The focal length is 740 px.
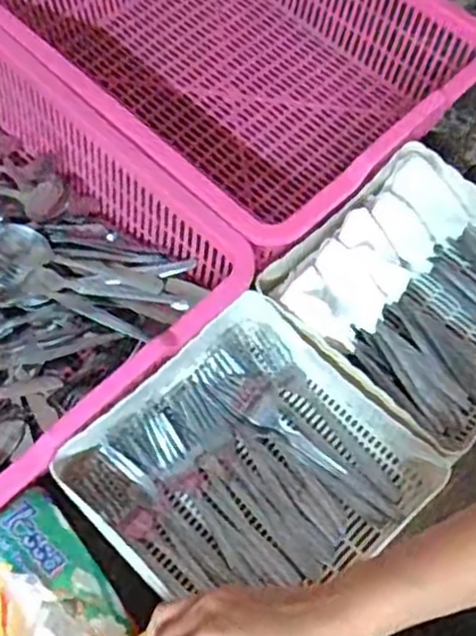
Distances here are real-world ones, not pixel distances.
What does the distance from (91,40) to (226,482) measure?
0.439 metres

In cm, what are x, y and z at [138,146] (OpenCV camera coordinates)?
(-7.9, -13.6, 59.3)

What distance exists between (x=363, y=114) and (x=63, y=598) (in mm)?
519

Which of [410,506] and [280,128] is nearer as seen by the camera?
[410,506]

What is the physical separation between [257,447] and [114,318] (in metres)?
0.156

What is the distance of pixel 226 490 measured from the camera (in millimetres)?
575

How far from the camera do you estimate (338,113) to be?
734mm

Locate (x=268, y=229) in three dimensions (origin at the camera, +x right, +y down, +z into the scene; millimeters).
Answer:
(23, -66, 557)

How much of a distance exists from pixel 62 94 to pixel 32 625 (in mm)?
403

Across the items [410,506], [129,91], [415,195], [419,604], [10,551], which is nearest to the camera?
[419,604]

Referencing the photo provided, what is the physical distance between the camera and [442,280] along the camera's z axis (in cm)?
65.0

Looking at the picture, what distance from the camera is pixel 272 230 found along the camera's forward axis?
557 millimetres

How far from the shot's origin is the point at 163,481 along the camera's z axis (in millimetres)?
573

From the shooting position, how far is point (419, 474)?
57.9 cm

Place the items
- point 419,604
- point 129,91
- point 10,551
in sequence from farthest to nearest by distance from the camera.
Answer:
point 129,91 > point 10,551 > point 419,604

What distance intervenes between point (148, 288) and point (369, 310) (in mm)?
183

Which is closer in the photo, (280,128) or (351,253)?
(351,253)

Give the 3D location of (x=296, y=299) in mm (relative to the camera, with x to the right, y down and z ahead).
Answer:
(47, -15, 595)

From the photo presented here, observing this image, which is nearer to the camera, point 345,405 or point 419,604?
point 419,604

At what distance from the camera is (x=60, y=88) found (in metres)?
0.612

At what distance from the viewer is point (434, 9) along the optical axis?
2.185ft

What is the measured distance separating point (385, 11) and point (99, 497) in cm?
51.1

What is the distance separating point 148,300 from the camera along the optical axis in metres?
0.601
